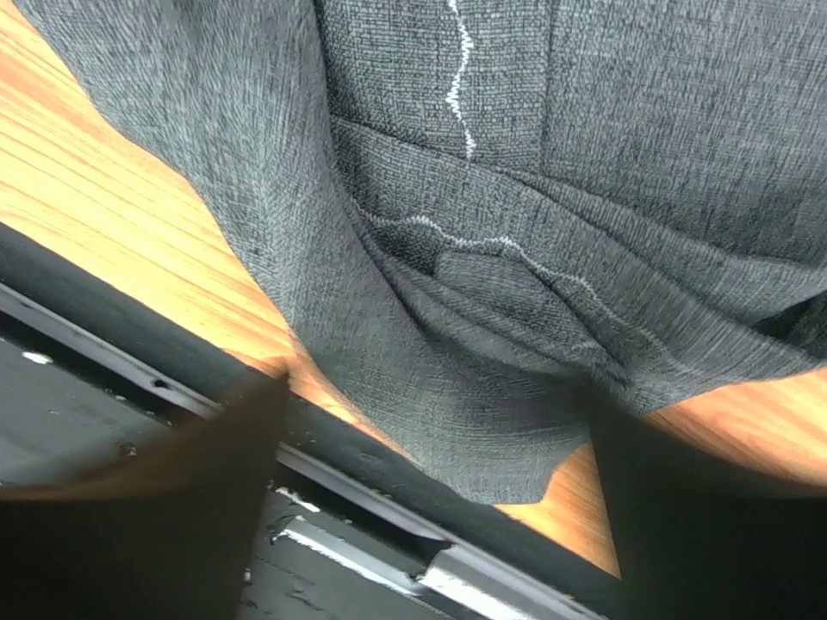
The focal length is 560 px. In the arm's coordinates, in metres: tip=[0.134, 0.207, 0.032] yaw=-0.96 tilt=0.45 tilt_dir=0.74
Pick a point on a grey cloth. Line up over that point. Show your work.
Grey cloth: pixel (641, 196)
Spot straight below the gripper: (433, 356)
Offset right in the picture ≈ 0.053 m
Offset up in the picture ≈ 0.043 m
Picture right, in the arm's axes = (cos(yaw), sin(yaw)) = (cos(-0.96), sin(-0.96)) = (0.574, -0.819)
Picture up, in the arm's axes = (-sin(yaw), cos(yaw)) = (0.819, 0.574)
Move = offset right × picture right + offset up × picture up = 0.053 × (0.574, -0.819) + 0.043 × (0.819, 0.574) = (0.066, -0.019) m
Goal = tip + move = (0.134, 0.207) + (0.066, -0.019) = (0.200, 0.188) m
Distance to move = √(0.066² + (-0.019)²) = 0.069 m
Already lined up (within 0.02 m)? 0.069 ≥ 0.02, so no
